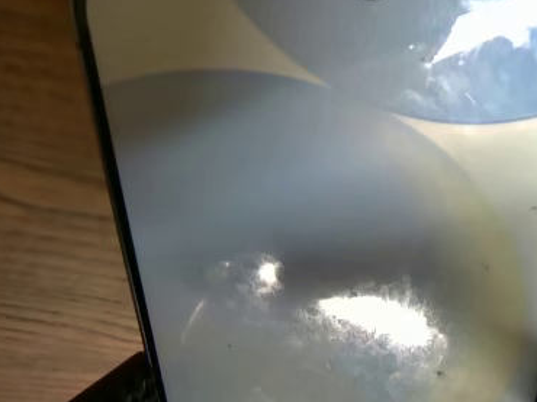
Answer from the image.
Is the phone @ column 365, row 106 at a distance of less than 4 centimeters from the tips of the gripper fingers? no
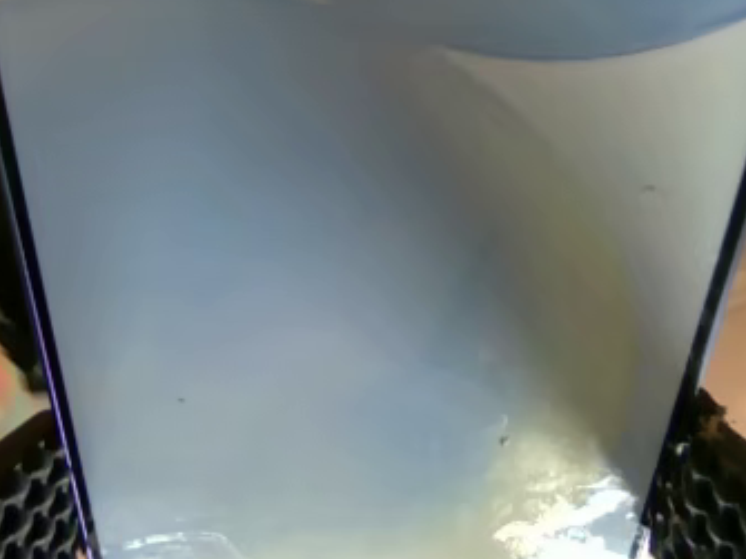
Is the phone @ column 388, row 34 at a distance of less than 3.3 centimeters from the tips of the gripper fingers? no
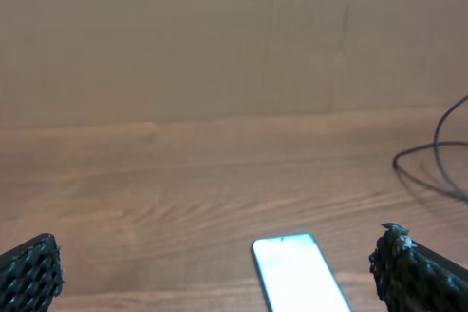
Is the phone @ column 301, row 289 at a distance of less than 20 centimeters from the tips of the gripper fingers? no
